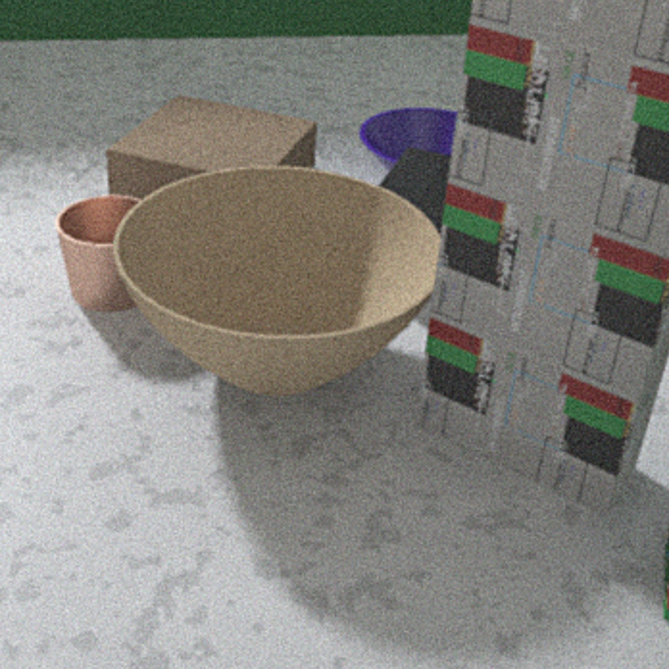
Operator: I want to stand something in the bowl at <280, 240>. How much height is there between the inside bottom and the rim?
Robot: 0.06 m
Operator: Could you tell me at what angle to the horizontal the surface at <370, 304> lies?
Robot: 50 degrees
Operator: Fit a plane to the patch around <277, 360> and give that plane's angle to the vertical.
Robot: 26 degrees
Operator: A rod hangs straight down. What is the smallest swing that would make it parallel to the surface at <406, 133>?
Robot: 41 degrees
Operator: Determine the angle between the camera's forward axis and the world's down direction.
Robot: 54 degrees
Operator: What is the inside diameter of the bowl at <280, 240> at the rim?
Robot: 0.13 m
